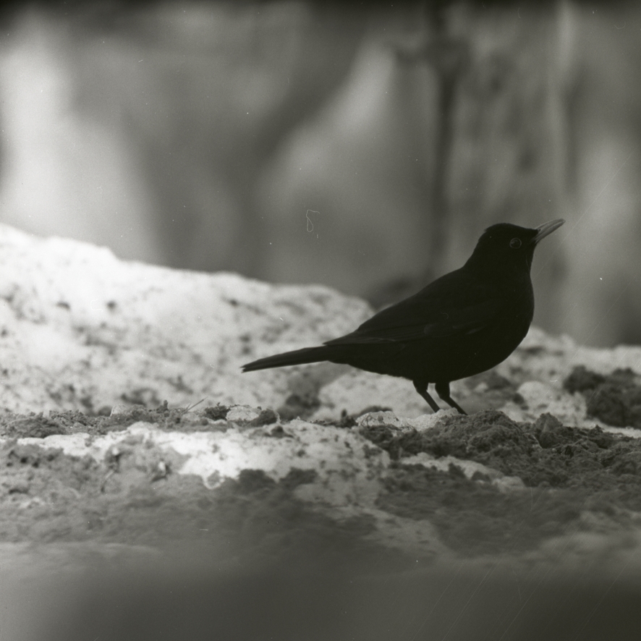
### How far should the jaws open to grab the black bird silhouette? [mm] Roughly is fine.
roughly 93 millimeters

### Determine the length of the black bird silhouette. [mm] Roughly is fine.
roughly 250 millimeters

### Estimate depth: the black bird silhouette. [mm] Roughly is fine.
roughly 941 millimeters

